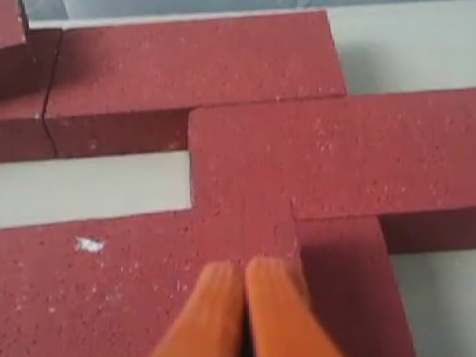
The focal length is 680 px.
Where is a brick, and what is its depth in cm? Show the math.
Pixel: (130, 80)
Edges: (50, 94), (341, 74)
Size in pixels = sqrt((341 - 50)**2 + (94 - 74)**2) = 292 px
Physical size ~ 23.4 cm
Distance from the camera = focal length * physical size / size in pixels = 680 * 23.4 / 292 = 54.5 cm
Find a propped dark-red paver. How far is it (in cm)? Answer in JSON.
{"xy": [428, 160], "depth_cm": 47.9}
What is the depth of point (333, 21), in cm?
68.6
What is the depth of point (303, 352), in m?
0.085
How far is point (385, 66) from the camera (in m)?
0.632
